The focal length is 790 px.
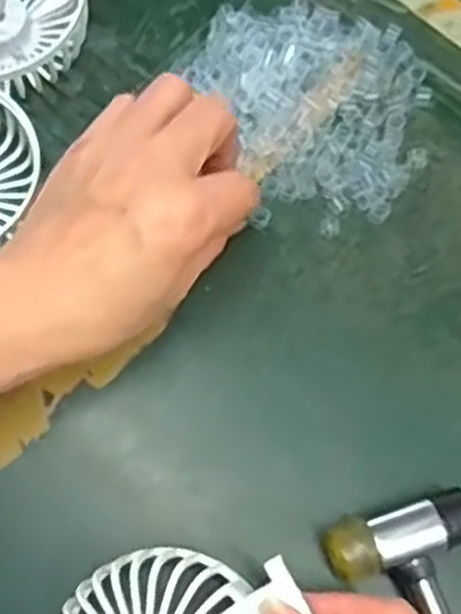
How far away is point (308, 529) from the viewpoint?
34.1 centimetres

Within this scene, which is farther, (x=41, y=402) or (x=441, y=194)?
(x=441, y=194)

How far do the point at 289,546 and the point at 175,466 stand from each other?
60 mm

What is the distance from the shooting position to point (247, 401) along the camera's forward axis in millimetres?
354

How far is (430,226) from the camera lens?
0.39m

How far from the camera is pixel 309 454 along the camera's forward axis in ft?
1.15

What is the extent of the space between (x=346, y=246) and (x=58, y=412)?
6.12 inches

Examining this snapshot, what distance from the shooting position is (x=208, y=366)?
1.173 feet

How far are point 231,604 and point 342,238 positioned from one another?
180 mm

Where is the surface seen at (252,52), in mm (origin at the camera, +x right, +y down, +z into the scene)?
(9, -121, 394)

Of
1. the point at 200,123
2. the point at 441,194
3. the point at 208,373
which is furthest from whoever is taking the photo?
the point at 441,194

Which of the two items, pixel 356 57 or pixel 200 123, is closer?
pixel 200 123

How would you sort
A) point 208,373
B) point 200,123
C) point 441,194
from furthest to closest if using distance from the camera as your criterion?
point 441,194 → point 208,373 → point 200,123

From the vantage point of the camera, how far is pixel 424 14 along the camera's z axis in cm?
42.1

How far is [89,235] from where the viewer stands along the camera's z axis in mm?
296

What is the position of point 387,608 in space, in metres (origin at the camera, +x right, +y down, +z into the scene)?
(0.055, 0.106, 0.278)

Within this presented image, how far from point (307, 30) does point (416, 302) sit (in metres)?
0.14

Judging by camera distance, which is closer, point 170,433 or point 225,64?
point 170,433

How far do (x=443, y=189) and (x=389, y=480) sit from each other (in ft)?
0.46

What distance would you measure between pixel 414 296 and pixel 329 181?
0.07 m

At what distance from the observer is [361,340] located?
369 mm

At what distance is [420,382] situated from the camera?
364 mm

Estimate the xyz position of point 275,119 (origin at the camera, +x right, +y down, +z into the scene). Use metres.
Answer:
(0.020, -0.088, 0.389)
